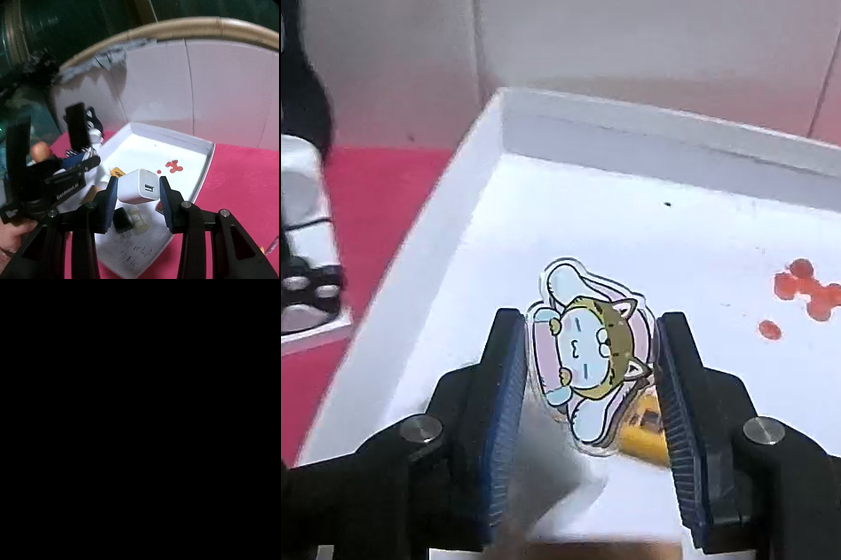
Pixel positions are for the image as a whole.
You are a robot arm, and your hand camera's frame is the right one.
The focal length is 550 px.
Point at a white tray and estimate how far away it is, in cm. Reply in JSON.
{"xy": [710, 143], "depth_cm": 28.2}
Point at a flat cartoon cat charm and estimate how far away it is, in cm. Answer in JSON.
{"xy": [588, 361], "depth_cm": 11.2}
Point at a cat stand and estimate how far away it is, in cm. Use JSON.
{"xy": [305, 99], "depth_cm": 23.3}
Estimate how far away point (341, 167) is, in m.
0.290
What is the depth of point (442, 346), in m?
0.216
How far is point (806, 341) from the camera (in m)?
0.228
